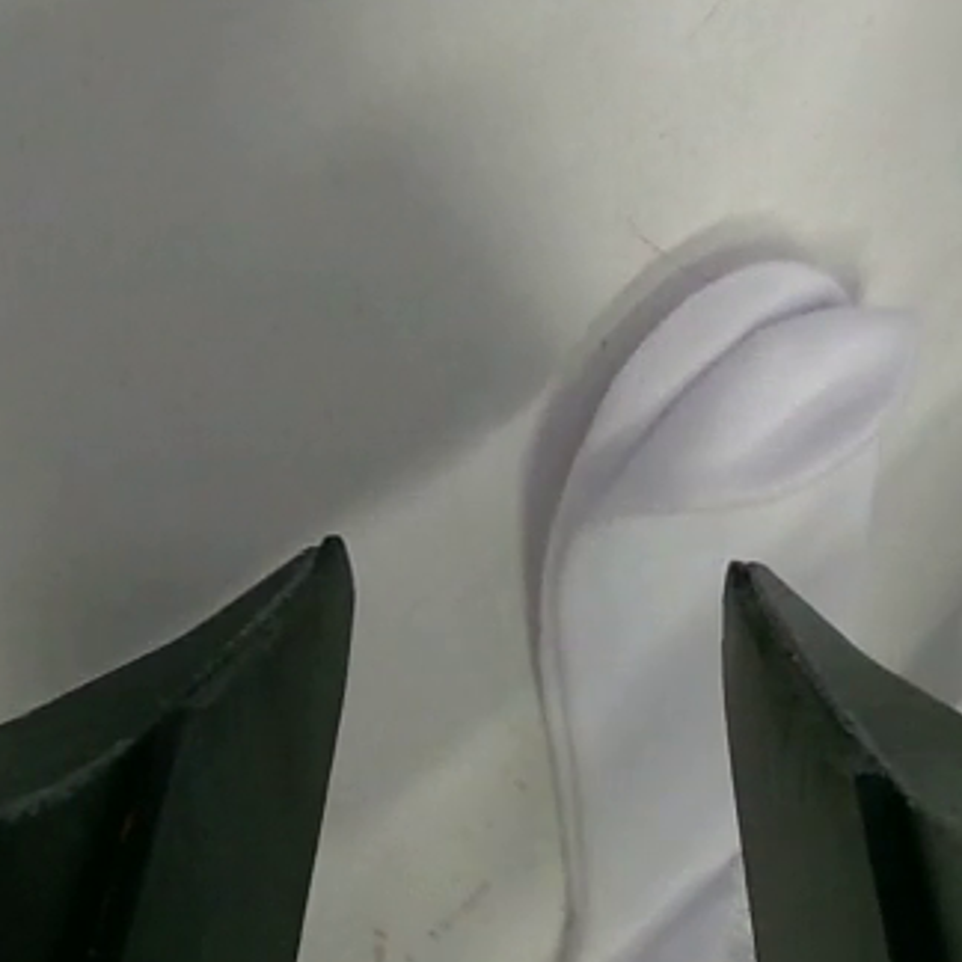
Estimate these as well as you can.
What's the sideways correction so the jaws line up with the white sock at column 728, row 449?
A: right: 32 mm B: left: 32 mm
A: right: 32 mm
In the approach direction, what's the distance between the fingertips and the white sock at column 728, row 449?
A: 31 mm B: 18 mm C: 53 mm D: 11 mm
C: 53 mm
